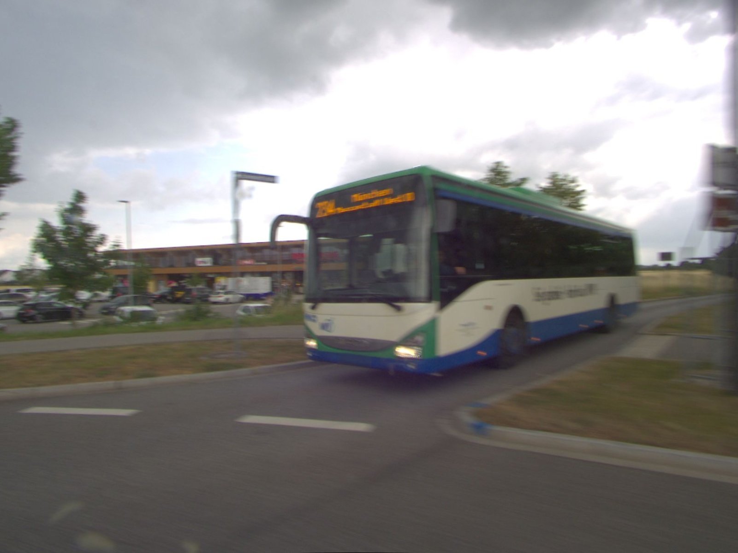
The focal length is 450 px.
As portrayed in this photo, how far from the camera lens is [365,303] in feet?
21.4

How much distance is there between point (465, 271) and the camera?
6.51 meters

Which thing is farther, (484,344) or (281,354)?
(281,354)

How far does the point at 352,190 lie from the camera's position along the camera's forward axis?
7.11 meters

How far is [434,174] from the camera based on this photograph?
6160 millimetres

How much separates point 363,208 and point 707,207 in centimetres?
438

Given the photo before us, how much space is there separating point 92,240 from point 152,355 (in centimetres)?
1072

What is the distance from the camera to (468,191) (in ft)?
21.8

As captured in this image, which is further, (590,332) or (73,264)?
(73,264)

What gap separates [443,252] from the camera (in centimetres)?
609

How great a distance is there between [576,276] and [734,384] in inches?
158

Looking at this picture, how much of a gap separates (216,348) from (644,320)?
13.7 meters

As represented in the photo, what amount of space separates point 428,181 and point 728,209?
373 cm

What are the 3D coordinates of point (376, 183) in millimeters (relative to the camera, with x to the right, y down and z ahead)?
(106, -1319, 6688)

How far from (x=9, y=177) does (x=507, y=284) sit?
904 centimetres

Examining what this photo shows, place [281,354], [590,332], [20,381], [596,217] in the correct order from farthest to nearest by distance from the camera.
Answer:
[590,332], [596,217], [281,354], [20,381]

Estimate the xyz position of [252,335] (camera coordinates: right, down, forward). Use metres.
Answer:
(-3.21, 1.58, 12.41)

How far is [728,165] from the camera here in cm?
581

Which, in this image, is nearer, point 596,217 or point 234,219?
point 234,219

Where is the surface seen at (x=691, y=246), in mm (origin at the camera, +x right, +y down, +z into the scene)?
(4198, -368, 6054)

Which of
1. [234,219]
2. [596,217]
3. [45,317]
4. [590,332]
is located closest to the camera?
[234,219]

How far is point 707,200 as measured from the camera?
5602 millimetres

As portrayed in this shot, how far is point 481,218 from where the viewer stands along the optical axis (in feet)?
23.5
